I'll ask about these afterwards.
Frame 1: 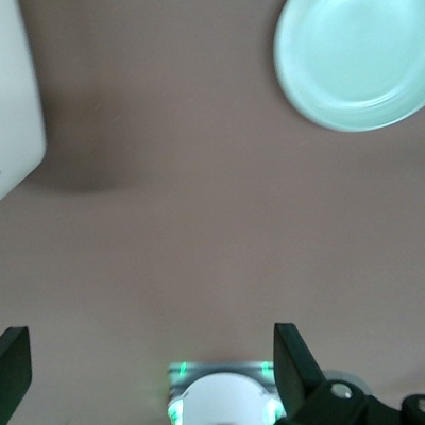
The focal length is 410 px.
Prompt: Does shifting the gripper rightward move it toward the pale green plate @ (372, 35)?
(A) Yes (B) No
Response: (A) Yes

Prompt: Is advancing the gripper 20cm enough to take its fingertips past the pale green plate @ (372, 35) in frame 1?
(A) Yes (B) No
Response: (B) No

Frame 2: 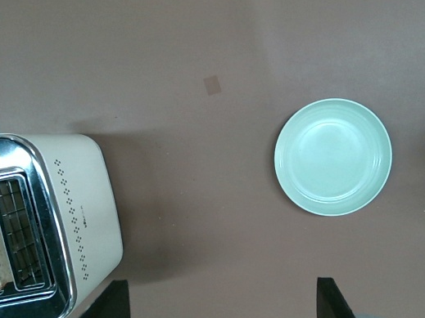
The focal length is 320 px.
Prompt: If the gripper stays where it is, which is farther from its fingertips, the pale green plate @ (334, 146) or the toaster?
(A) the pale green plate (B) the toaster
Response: (A) the pale green plate

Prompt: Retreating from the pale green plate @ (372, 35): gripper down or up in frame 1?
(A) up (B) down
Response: (B) down

